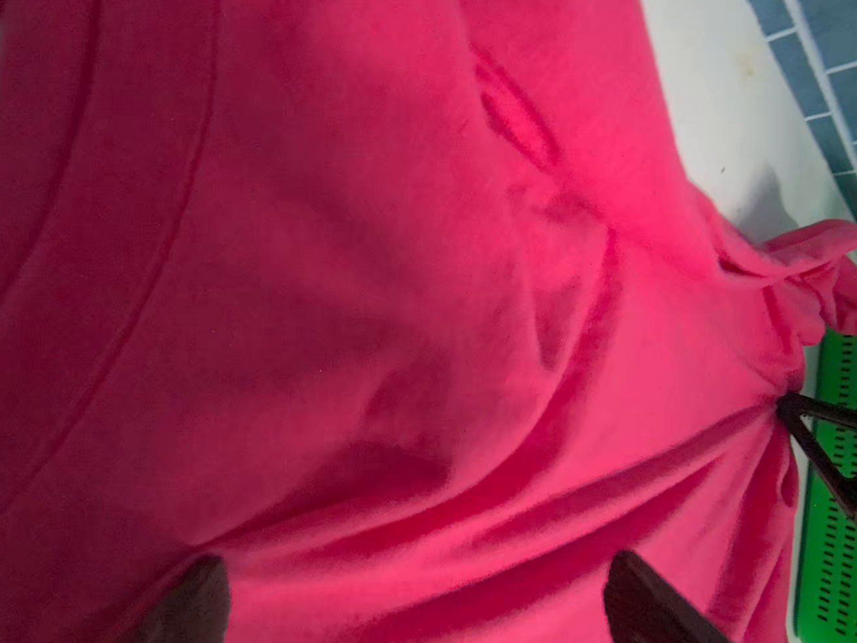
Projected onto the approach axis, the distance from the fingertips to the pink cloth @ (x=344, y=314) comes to 0.03 m.
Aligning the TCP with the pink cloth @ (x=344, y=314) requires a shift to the left.
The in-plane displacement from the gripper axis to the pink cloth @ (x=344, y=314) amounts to 0.02 m left and 0.04 m up.
